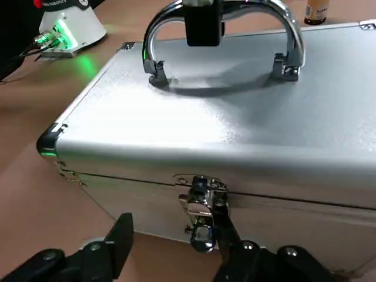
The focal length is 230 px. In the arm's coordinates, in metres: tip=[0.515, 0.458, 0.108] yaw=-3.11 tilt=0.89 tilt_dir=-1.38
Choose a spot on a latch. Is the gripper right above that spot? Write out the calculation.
Latch: at (202, 206)
Where the gripper would land: (201, 264)
Gap right in the image: about 0.022 m
Gap up in the image: about -0.002 m
Image right, in the arm's axes = (cos(yaw), sin(yaw)) = (cos(-3.11), sin(-3.11)) = (-1.000, -0.032)
Image up, in the arm's axes = (-sin(yaw), cos(yaw)) = (0.032, -1.000)
Move = gap right * image right + gap up * image up = 0.022 * (-1.000, -0.032) + (-0.002) * (0.032, -1.000) = (-0.022, 0.001) m
Target = tip + move = (0.515, 0.458) + (-0.022, 0.001) = (0.493, 0.459) m
Length of the move = sqrt((-0.022)^2 + 0.001^2) = 0.022 m
Lined up (within 0.02 m)? 0.022 >= 0.02, so no
